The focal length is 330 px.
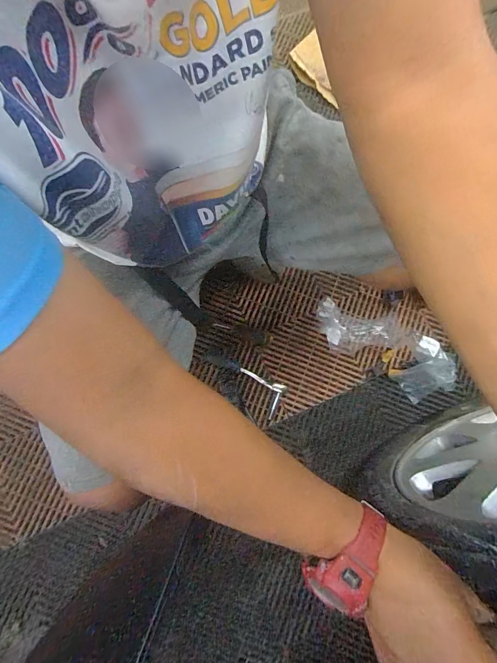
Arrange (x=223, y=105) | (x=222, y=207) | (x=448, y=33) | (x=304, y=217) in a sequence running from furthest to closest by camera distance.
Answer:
(x=304, y=217)
(x=222, y=207)
(x=223, y=105)
(x=448, y=33)

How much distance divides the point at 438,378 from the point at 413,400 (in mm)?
72

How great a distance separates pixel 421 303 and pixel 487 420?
300mm

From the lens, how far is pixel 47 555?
63.1 centimetres

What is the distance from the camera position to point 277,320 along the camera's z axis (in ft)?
2.600

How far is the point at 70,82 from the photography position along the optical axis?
0.211m

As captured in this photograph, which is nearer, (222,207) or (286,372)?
(222,207)

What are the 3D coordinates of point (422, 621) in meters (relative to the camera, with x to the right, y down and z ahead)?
(0.124, 0.207, 0.234)

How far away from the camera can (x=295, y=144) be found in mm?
443

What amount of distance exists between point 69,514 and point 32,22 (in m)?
0.777

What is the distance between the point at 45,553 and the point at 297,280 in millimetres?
786

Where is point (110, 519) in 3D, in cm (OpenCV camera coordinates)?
(-28.8, 39.3, 67.6)

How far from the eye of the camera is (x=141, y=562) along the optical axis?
0.670 metres

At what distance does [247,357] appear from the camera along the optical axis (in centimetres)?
76.1

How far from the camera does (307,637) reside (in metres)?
0.643

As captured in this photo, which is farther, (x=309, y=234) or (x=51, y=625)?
(x=51, y=625)

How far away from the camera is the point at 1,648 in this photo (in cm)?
60.1

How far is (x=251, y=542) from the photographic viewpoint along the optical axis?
2.356ft

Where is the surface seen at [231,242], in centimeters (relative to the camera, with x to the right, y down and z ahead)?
(-2.5, -13.1, 48.0)

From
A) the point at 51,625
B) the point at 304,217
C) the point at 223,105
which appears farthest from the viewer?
the point at 51,625

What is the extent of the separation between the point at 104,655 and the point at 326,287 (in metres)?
0.871

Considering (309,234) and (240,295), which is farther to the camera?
(240,295)

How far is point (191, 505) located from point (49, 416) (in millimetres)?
109
